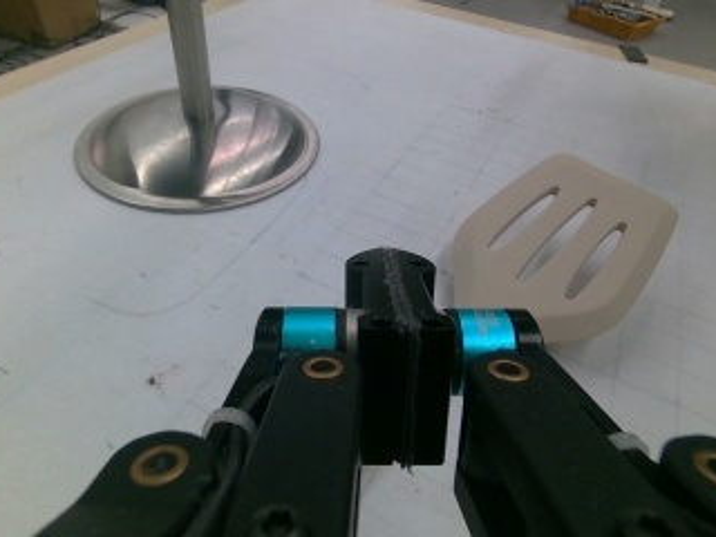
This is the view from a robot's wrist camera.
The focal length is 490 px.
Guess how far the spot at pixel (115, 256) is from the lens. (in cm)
22.9 centimetres

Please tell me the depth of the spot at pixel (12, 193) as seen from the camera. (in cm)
25.3 centimetres

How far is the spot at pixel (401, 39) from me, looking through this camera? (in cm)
46.6 centimetres

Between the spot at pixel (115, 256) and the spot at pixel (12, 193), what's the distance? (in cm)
8.2 centimetres

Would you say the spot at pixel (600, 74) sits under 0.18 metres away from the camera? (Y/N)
N

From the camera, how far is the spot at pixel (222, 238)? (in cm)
24.5 centimetres

